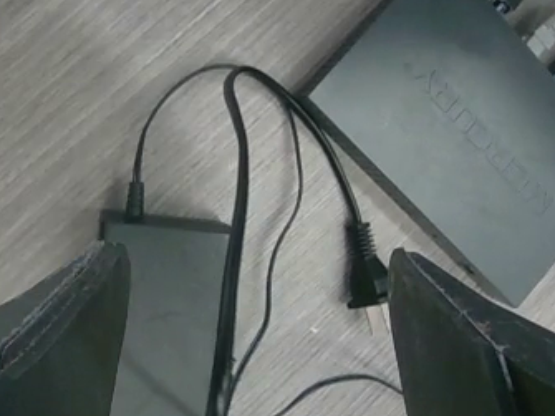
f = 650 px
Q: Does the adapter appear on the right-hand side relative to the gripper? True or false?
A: false
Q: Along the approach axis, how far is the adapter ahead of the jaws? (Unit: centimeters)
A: approximately 5.0 centimeters
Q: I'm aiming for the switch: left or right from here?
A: right
